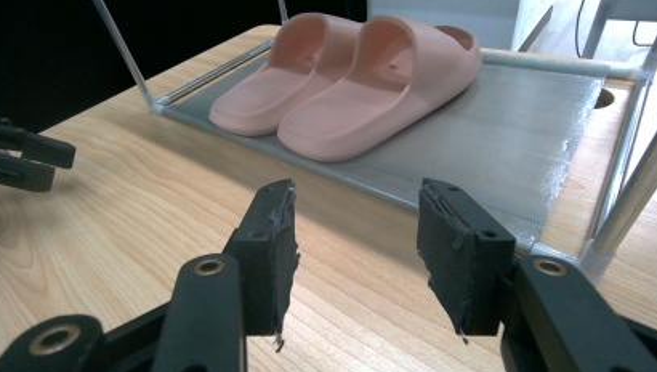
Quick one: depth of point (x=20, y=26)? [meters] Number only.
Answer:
0.871
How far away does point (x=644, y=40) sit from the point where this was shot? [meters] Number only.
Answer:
1.593
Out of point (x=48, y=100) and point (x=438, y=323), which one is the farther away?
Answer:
point (x=48, y=100)
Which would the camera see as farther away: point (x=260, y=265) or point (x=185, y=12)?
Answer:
point (x=185, y=12)
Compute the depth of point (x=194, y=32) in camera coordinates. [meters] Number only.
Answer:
1.223
